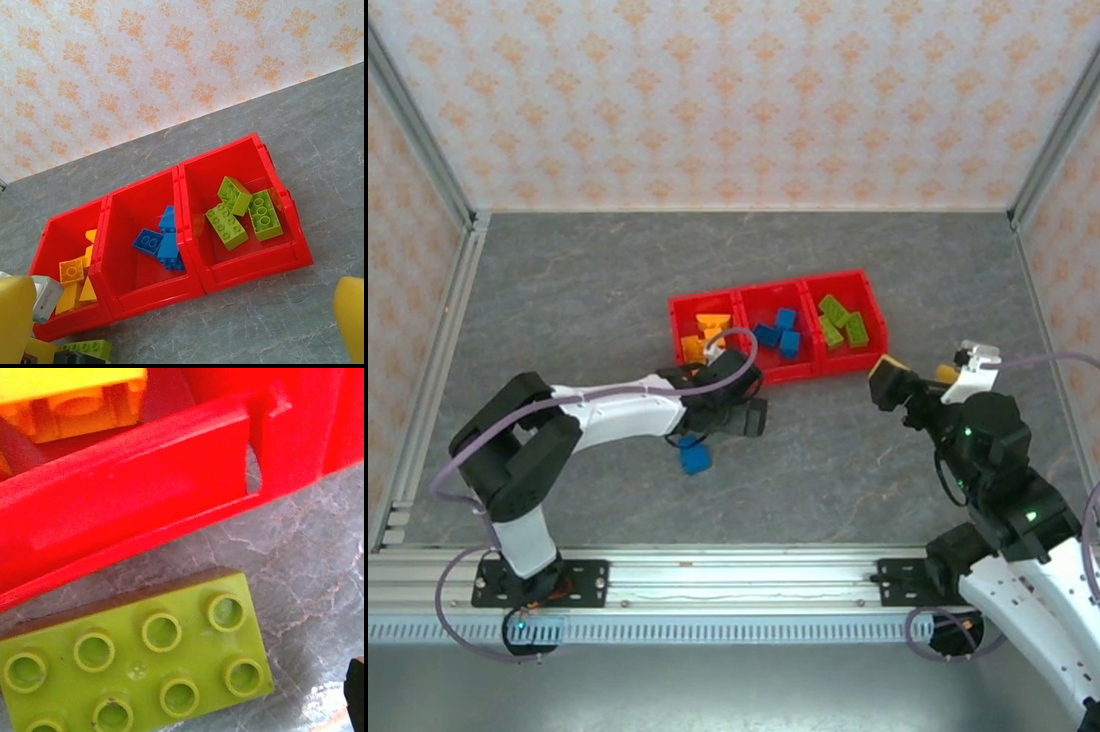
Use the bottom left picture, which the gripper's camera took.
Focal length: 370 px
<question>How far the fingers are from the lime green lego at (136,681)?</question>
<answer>about 0.8 cm</answer>
